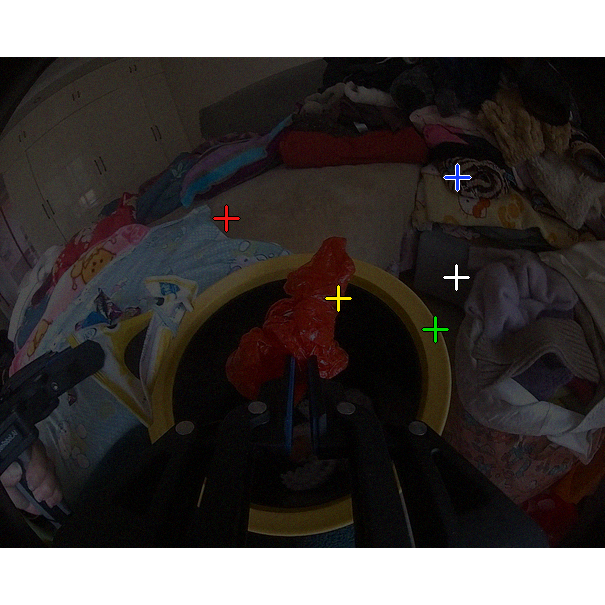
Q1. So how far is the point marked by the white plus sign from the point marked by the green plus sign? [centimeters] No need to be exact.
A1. 56 cm

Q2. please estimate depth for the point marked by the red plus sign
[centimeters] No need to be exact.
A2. 52 cm

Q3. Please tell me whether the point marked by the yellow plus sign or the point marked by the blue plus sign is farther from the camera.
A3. The point marked by the blue plus sign

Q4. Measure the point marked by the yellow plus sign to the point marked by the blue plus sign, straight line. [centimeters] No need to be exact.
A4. 58 cm

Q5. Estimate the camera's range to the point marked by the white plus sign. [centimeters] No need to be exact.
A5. 58 cm

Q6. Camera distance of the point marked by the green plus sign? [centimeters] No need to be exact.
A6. 16 cm

